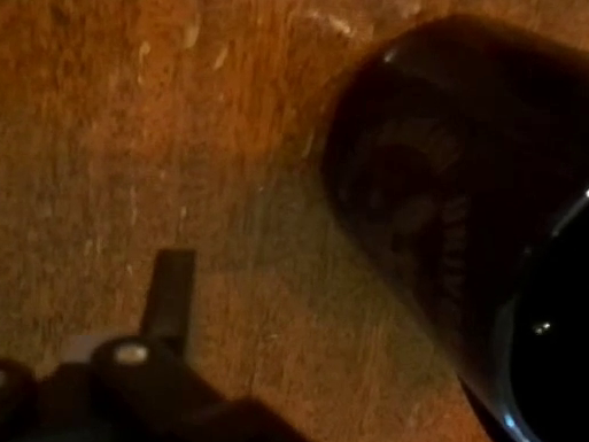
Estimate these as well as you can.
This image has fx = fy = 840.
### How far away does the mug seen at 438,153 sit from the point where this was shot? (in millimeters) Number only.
197

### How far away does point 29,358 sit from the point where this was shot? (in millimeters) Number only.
240

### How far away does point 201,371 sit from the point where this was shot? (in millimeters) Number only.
262

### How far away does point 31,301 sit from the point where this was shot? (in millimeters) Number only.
233

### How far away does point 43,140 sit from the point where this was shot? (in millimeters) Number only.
215

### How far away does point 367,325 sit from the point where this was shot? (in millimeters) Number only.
276

